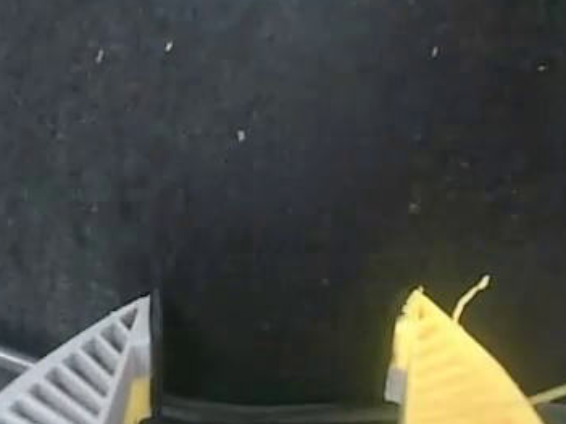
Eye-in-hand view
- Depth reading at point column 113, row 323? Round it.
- It's roughly 4 inches from the lens.
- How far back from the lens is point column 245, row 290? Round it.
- Approximately 5 inches.
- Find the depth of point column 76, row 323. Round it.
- Maybe 5 inches.
